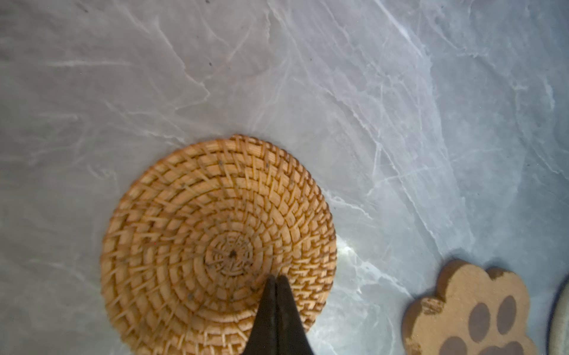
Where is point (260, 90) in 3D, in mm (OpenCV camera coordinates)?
(-8, -39, 100)

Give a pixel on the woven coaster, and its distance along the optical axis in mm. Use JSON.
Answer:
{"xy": [196, 227], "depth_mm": 89}

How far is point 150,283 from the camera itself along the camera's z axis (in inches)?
3.38

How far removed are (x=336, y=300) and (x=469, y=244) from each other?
0.340 feet

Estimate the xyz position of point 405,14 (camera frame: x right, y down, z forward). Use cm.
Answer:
(7.8, -9.0, 12.1)

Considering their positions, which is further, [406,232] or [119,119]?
[406,232]

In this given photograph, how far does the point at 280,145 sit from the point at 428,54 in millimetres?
112

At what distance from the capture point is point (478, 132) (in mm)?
137

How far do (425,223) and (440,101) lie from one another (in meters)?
0.074

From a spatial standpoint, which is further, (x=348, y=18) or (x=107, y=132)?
(x=348, y=18)

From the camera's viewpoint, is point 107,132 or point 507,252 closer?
point 107,132

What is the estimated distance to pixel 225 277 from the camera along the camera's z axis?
0.305 ft

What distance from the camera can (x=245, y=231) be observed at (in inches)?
3.73

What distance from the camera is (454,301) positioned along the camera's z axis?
125 mm

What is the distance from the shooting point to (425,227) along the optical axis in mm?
127

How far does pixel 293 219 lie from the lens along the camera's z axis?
0.329 feet

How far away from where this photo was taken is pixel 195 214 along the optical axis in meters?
0.089

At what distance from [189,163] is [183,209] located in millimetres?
19
